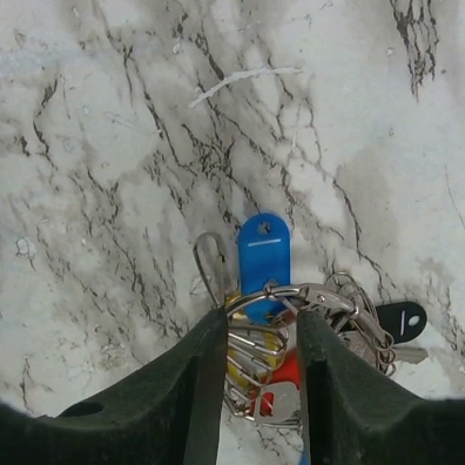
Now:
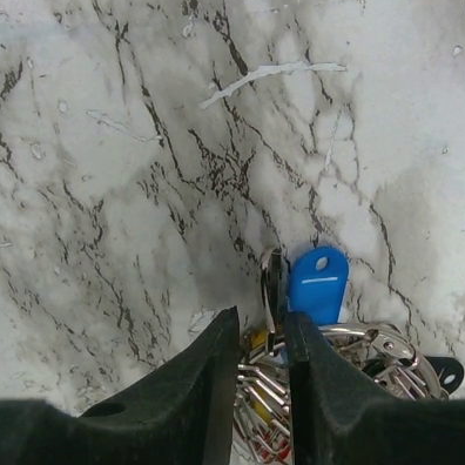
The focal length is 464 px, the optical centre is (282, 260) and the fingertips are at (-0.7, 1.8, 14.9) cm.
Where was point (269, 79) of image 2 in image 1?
[241, 82]
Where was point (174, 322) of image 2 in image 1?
[178, 285]
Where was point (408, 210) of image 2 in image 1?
[366, 185]
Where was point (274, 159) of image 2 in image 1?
[250, 145]
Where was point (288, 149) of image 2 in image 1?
[260, 137]
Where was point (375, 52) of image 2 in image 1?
[323, 56]
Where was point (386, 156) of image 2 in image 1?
[342, 139]
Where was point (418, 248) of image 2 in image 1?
[380, 217]
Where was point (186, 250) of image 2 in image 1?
[184, 223]
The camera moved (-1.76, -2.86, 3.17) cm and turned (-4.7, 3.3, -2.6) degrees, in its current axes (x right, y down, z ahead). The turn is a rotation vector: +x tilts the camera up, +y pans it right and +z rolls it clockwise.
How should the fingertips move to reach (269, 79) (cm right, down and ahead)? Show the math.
Match in image 1: (241, 82)
Lens distortion: small
Corrected for the turn = (241, 82) rotated by (4.7, -3.3, 2.6) degrees = (221, 33)
Disparity in x = 221 - 269 = -48 px
Pixels from centre = 221 - 282 = -61 px
Depth = (focal length · move right - pixels from centre · move ahead) / disparity = (464 · (-1.76) - (-61) · 3.17) / (-48) = (-816.64 - (-193.37)) / (-48) = -623.27 / (-48) = 13.0 cm
Right of the camera = (x - centre x) · depth / focal length = (269 - 282) · 13.0 / 464 = -0.4 cm
Down from the camera = (y - centre y) · depth / focal length = (79 - 260) · 13.0 / 464 = -5.1 cm
Offset = (right, down, depth) - fingertips = (-0.4, -5.1, 13.0) - (-0.7, 1.8, 14.9) = (0.3, -6.9, -1.9) cm
Would the fingertips close on that exact spot? no
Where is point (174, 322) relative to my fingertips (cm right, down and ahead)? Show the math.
Match in image 1: (178, 285)
Lens distortion: small
Corrected for the turn = (178, 285) rotated by (4.7, -3.3, 2.6) degrees = (149, 242)
Disparity in y = 242 - 322 = -80 px
Pixels from centre = 242 - 260 = -18 px
Depth = (focal length · move down - pixels from centre · move ahead) / disparity = (464 · (-2.86) - (-18) · 3.17) / (-80) = (-1327.04 - (-57.06)) / (-80) = -1269.98 / (-80) = 15.9 cm
Right of the camera = (x - centre x) · depth / focal length = (174 - 282) · 15.9 / 464 = -3.7 cm
Down from the camera = (y - centre y) · depth / focal length = (322 - 260) · 15.9 / 464 = 2.1 cm
Offset = (right, down, depth) - fingertips = (-3.7, 2.1, 15.9) - (-0.7, 1.8, 14.9) = (-3.0, 0.3, 1.0) cm
Would the fingertips close on that exact spot? maybe
